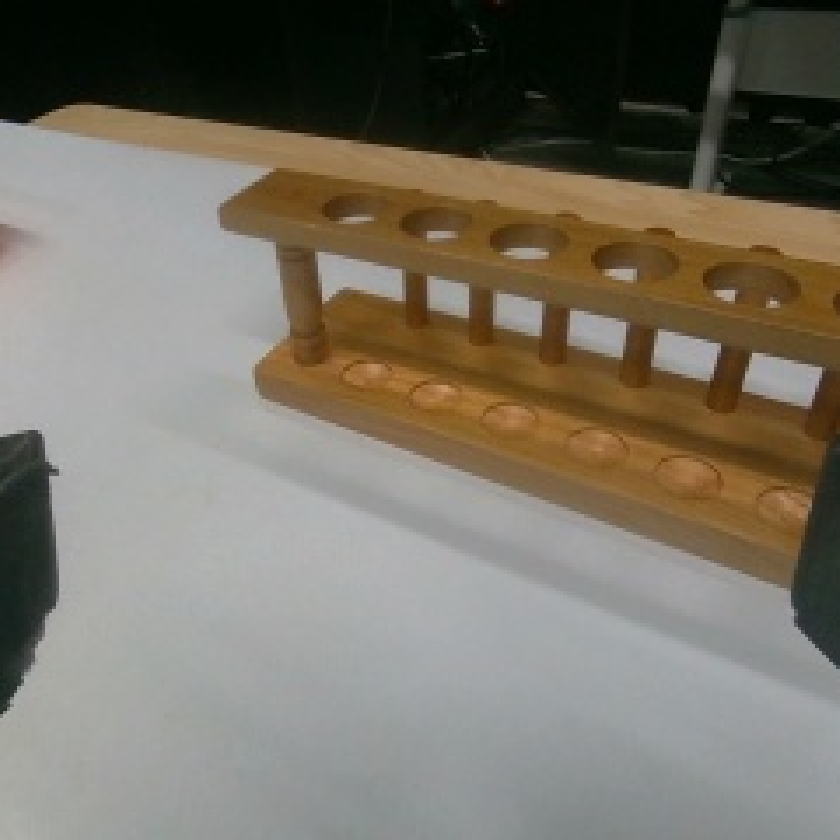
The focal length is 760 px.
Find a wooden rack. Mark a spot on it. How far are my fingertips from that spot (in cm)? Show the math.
Where the fingertips would meet: pixel (405, 463), depth ≈ 11.2 cm
Wooden rack: pixel (670, 453), depth ≈ 24.7 cm
Forward = object depth − fingertip depth = 24.7 − 11.2 = 13.5 cm
Right of the fingertips ≈ 9.7 cm
Down from the fingertips ≈ 0.5 cm
Total distance = √(forward² + right² + down²) = √(13.5² + 9.7² + 0.5²) = 16.6 cm
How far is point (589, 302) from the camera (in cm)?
20.3
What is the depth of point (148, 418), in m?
0.313
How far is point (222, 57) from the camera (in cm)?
158.0
